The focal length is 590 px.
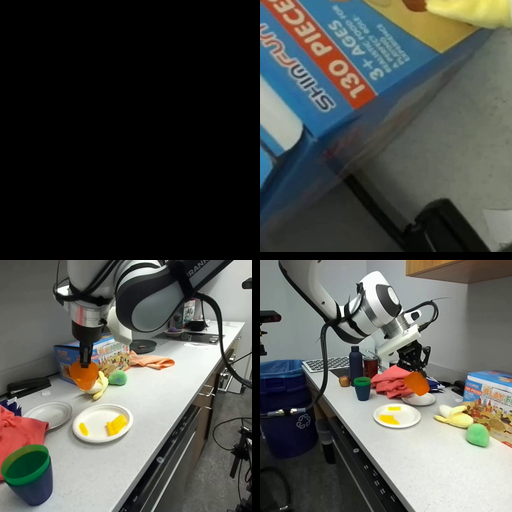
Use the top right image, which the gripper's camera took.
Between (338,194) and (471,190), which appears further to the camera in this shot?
(338,194)

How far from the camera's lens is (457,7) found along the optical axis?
11.96 inches

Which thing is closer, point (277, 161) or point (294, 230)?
point (277, 161)

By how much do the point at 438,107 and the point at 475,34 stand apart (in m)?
0.125

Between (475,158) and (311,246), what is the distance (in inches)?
7.03

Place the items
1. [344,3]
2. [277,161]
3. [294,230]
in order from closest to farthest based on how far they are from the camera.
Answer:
[277,161]
[344,3]
[294,230]

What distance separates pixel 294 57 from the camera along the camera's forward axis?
0.278m

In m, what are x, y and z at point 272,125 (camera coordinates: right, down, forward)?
(-0.046, 0.000, 0.265)

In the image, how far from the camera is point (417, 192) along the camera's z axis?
53.5cm

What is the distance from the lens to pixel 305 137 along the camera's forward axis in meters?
0.270

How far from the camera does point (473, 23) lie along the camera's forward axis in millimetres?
313

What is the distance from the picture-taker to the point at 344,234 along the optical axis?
1.847 ft

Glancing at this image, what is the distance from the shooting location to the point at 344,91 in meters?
0.280

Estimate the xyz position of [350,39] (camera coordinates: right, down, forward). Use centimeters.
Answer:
(-1.6, -4.1, 29.4)

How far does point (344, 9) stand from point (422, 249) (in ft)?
0.910

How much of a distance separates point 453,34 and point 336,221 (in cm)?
28.8

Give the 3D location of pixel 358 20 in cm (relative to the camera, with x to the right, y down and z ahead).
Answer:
(-1.3, -5.2, 30.1)

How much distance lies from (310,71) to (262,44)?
0.86 inches

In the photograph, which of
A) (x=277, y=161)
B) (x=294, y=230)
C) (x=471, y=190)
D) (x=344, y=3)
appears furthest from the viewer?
(x=294, y=230)

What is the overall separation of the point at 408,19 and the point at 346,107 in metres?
0.068

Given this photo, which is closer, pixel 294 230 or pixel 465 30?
pixel 465 30

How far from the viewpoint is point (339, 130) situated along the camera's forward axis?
28.5cm

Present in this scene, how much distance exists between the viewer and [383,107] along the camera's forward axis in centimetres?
31.8
